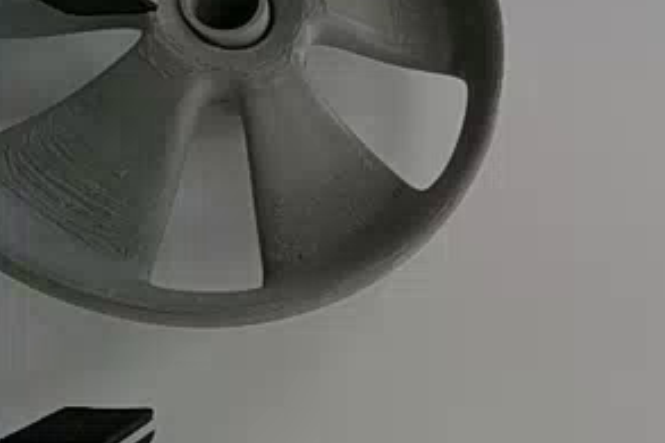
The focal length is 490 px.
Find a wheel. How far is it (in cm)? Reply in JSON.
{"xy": [396, 3], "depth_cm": 27.0}
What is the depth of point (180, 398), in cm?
29.2
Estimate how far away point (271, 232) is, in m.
0.236
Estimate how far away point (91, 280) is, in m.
0.200
